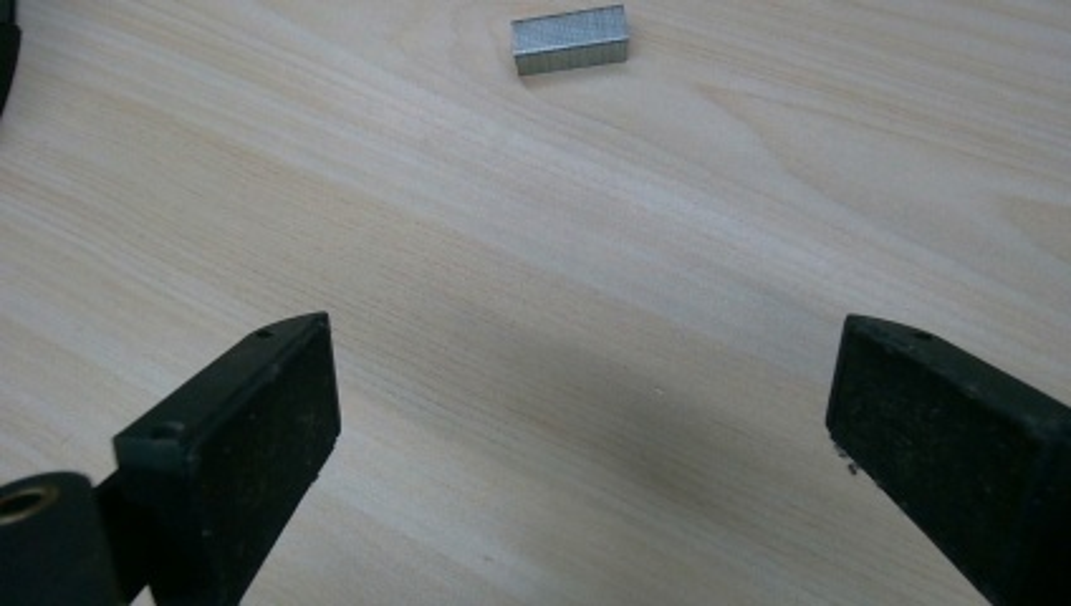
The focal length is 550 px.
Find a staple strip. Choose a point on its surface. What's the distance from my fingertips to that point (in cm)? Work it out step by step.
Where the fingertips would meet: at (577, 345), depth ≈ 11.2 cm
Staple strip: at (569, 39), depth ≈ 16.0 cm
Forward = object depth − fingertip depth = 16.0 − 11.2 = 4.8 cm
Right of the fingertips ≈ 0.2 cm
Down from the fingertips ≈ -8.6 cm
Total distance = √(forward² + right² + down²) = √(4.8² + 0.2² + (-8.6)²) = 9.9 cm
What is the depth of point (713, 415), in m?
0.14
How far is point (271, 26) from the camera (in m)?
0.19
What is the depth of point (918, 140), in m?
0.15
